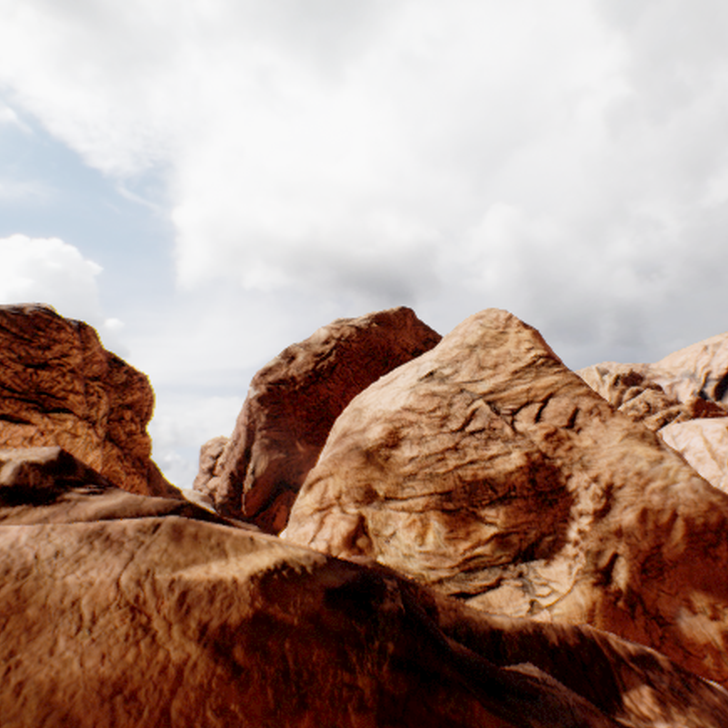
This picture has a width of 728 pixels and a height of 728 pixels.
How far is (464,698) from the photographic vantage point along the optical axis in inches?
156

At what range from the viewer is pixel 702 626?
23977 millimetres

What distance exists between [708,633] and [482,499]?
37.3 ft

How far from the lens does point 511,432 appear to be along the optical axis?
103 ft

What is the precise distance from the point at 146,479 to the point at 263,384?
2085 cm

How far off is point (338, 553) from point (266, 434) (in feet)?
82.3

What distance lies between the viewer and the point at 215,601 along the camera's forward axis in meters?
3.97

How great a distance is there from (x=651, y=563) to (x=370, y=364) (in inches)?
1410

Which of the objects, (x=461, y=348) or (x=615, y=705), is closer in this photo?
(x=615, y=705)

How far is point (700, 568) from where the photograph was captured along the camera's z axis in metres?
24.9

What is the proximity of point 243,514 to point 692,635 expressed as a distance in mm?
40291

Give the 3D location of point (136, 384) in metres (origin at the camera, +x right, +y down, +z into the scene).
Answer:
(-14.05, 1.16, 34.82)

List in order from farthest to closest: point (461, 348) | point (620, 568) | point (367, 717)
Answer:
point (461, 348), point (620, 568), point (367, 717)

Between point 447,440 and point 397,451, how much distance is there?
3030 mm

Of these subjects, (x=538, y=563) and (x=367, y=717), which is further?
(x=538, y=563)

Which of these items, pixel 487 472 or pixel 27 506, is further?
pixel 487 472

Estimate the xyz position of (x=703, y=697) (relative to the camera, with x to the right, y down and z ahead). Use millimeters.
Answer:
(5227, 5079, 8278)

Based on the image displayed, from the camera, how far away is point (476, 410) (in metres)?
32.3

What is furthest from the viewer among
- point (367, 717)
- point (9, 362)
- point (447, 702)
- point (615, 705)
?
point (9, 362)

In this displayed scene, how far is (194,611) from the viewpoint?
391 cm

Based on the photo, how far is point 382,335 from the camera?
197 ft

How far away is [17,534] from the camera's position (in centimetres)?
453

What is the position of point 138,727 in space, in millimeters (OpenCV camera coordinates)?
(-1273, 2067, 3358)
